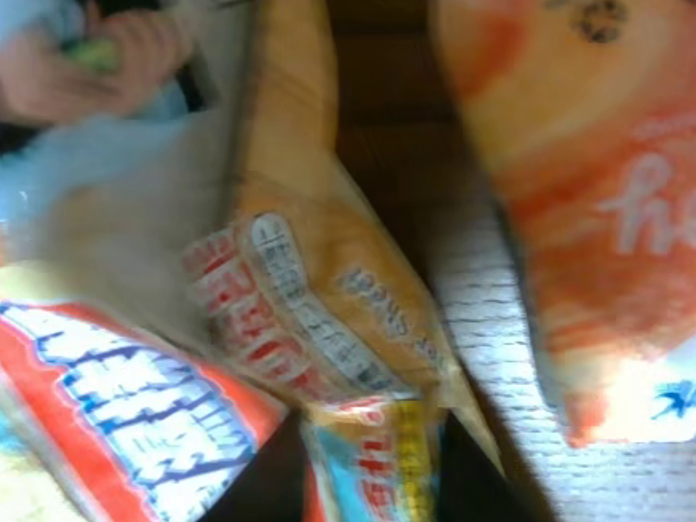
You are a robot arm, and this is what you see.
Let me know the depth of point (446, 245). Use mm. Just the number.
99
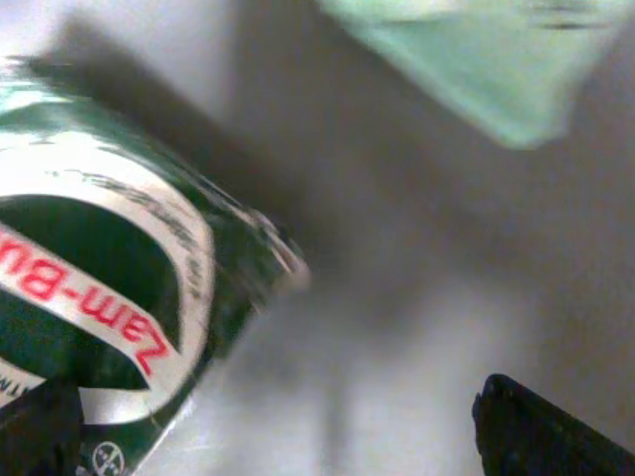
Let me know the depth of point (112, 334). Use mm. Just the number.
88
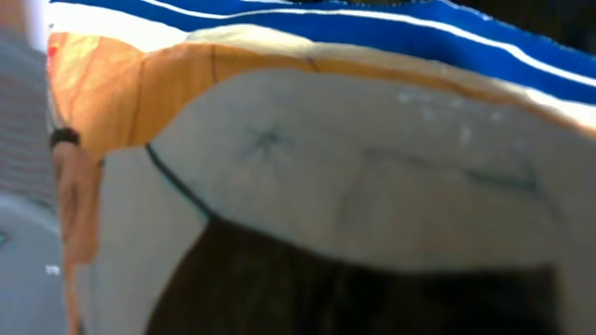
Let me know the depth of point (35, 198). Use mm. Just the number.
424
